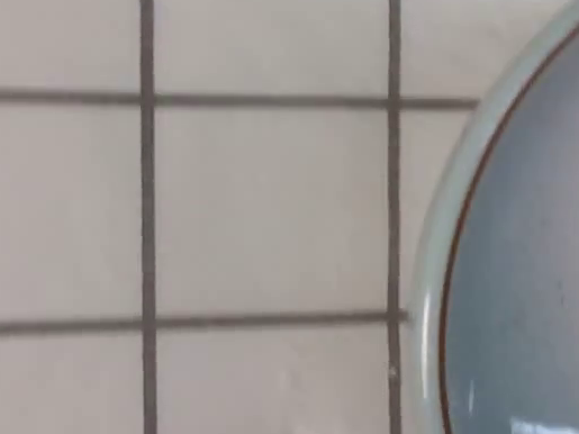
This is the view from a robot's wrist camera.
<question>Is the surface at 215,180 more distant from the camera than 9cm?</question>
<answer>yes</answer>
<question>Depth to the surface at 265,333, please. [cm] A rough figure will do.</question>
<answer>19cm</answer>
<question>From this vantage point, how far off is the surface at 450,57 in cm? A rough figure will do.</question>
<answer>19cm</answer>
<question>Give the depth of the surface at 100,127 relative to the camera. [cm] A rough figure will do.</question>
<answer>18cm</answer>
